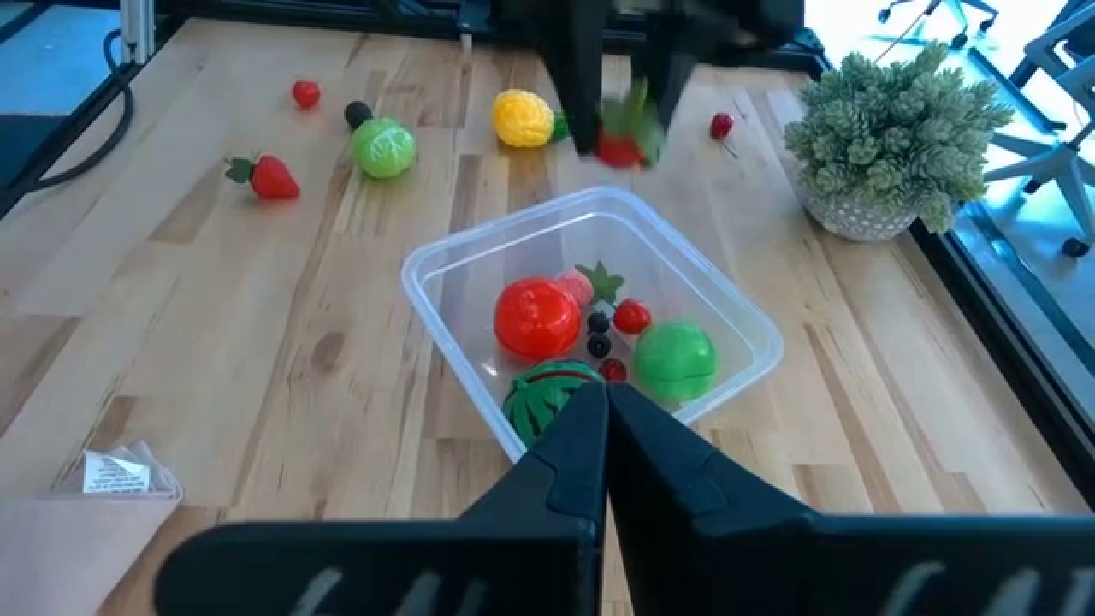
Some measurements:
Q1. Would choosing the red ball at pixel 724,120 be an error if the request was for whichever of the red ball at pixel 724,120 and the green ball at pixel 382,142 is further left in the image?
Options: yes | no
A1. yes

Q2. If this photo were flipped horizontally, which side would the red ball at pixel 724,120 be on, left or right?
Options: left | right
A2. left

